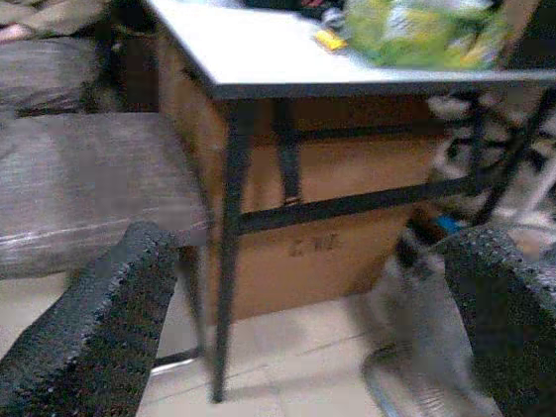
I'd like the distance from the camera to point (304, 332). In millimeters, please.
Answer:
about 1039 millimeters
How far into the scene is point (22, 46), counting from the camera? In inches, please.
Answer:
about 43.3 inches
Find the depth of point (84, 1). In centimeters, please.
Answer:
about 119.9 centimeters
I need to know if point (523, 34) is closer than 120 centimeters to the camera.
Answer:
yep
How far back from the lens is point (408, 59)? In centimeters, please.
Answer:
about 51.1 centimeters
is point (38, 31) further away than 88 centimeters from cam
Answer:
yep
